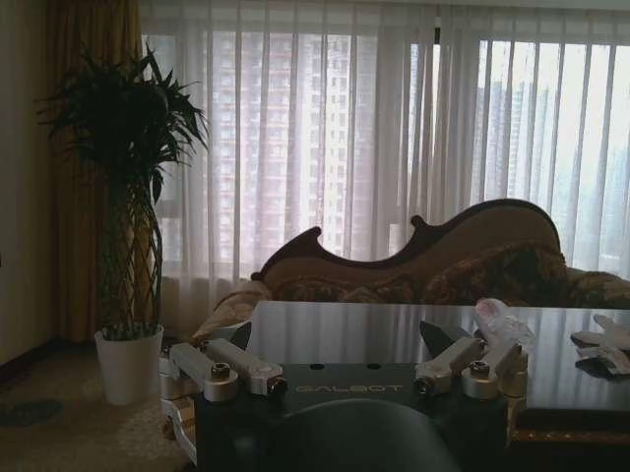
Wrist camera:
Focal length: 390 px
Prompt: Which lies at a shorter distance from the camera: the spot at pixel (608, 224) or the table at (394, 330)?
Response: The table at (394, 330)

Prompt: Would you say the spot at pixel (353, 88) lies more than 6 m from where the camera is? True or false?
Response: False

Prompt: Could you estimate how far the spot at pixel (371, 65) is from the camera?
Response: About 2.57 m

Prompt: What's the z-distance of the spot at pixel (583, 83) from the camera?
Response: About 2.63 m

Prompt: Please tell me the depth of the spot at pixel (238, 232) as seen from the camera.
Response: About 2.65 m

